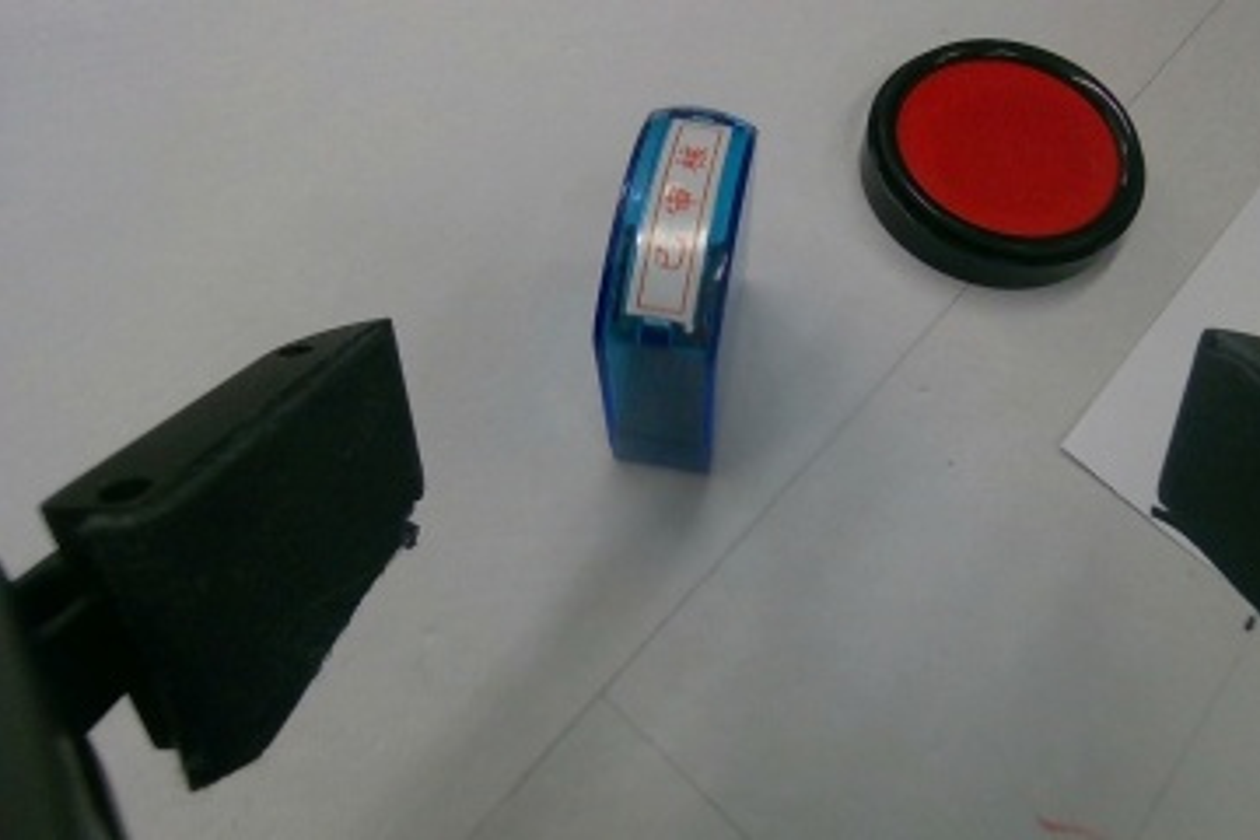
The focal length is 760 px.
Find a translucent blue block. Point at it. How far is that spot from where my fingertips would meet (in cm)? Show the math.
Where the fingertips would meet: at (771, 387), depth ≈ 10.8 cm
Translucent blue block: at (670, 278), depth ≈ 11.4 cm
Forward = object depth - fingertip depth = 11.4 - 10.8 = 0.6 cm
Right of the fingertips ≈ -1.5 cm
Down from the fingertips ≈ -1.7 cm
Distance = √(forward² + right² + down²) = √(0.6² + (-1.5)² + (-1.7)²) = 2.3 cm
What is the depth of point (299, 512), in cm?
6.9
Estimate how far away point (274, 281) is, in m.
0.176
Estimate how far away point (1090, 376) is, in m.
0.177
